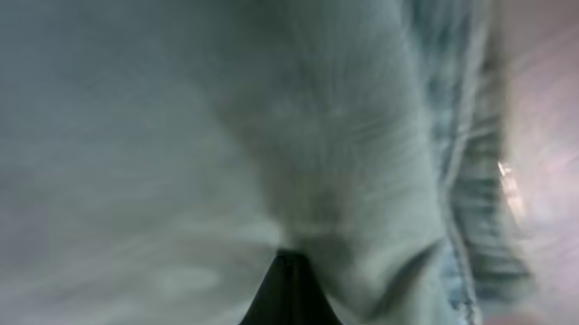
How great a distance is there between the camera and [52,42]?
0.17 m

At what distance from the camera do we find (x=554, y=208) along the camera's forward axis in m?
0.20

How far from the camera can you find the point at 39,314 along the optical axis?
207mm

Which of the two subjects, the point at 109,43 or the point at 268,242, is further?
the point at 268,242

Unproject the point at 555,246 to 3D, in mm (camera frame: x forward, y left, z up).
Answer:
(212, -189, -59)

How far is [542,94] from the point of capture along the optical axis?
185 mm

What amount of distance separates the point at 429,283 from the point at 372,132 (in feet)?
0.39

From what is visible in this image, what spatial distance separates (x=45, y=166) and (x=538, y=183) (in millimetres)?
311

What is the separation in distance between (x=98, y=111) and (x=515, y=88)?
0.812 feet

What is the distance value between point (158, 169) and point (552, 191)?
259 millimetres

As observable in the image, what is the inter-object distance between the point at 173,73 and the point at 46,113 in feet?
0.25

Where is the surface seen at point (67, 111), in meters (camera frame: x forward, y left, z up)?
(0.175, 0.126, 0.029)

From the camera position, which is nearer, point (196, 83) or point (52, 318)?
point (196, 83)

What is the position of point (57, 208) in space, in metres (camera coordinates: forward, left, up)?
(0.190, 0.143, -0.028)

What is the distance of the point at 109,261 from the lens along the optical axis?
203mm

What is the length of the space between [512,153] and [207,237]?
205mm

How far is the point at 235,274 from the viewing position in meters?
0.21

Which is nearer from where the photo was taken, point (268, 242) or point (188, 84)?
point (188, 84)

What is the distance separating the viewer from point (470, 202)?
203mm

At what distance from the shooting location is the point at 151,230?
0.656 ft

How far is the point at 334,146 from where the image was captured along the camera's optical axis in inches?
7.51
